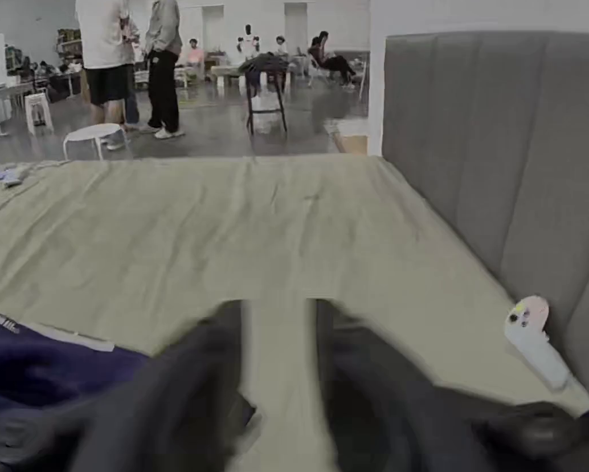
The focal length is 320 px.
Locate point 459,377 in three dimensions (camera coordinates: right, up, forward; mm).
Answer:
(195, -178, 343)

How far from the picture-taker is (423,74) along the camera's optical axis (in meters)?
0.629

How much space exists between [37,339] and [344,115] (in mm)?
4047

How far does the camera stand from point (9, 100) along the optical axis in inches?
165.83

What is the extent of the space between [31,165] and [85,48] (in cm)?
197.2

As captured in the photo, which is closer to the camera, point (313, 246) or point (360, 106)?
point (313, 246)

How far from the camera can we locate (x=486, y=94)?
428 mm

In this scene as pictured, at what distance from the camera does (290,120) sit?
3676 millimetres

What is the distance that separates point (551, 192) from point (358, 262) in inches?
12.40

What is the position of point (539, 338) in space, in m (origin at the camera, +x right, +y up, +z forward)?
(0.307, -0.148, 0.331)

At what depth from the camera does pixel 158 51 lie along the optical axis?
2398mm

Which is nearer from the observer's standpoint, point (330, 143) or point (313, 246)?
point (313, 246)

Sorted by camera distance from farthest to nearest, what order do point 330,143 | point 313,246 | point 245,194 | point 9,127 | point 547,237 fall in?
point 9,127, point 330,143, point 245,194, point 313,246, point 547,237

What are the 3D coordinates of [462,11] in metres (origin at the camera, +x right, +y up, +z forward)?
(0.376, 0.457, 0.518)

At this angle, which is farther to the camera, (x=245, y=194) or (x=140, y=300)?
(x=245, y=194)

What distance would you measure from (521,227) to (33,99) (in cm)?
500.9

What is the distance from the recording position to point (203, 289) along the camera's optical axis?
0.478 m

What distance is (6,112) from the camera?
4.157 m

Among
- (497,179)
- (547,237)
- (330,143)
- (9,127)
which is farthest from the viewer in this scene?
(9,127)

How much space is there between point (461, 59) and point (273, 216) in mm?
481

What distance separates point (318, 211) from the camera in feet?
2.255

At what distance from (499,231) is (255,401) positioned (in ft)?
1.378

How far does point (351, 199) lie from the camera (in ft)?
2.422
